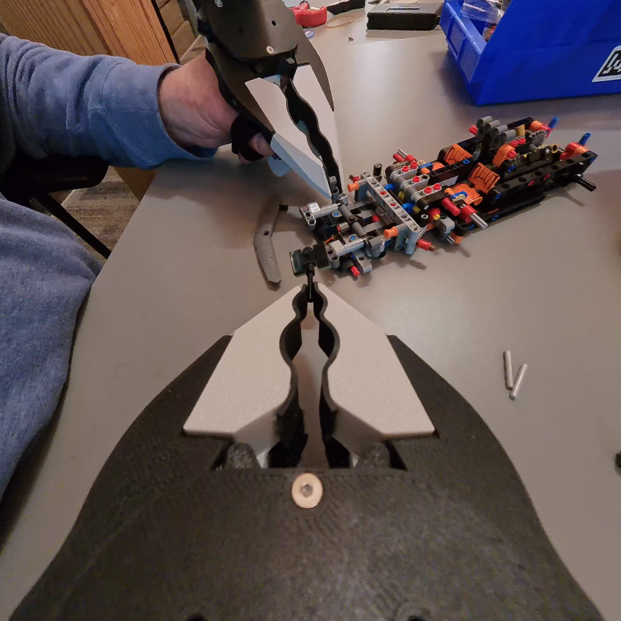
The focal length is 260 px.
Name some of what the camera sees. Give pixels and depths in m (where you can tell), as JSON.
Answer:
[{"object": "thin black pin", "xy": [310, 280]}, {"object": "blue bin", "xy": [537, 50], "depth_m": 0.269}, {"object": "grey curved panel", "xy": [267, 248], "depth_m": 0.230}]

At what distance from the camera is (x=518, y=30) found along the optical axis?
0.256 meters

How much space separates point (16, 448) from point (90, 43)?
0.592 m

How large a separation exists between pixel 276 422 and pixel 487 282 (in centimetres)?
20.0

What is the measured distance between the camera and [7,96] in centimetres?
26.2

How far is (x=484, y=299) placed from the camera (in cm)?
19.2

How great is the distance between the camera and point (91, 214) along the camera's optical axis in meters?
1.551

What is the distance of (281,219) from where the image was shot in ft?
0.844

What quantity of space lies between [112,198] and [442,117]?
1954mm

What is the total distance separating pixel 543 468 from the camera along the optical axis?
139 millimetres

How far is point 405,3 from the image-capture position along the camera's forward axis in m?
0.531

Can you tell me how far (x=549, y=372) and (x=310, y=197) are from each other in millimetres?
239

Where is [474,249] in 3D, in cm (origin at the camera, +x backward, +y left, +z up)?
(-21.5, -13.5, 5.0)

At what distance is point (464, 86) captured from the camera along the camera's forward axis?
1.135 ft

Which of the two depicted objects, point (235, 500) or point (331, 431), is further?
point (331, 431)

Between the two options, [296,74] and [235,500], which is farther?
[296,74]

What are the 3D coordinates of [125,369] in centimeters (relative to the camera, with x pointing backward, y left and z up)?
(-19.4, 13.7, -4.4)

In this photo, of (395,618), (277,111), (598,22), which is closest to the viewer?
(395,618)
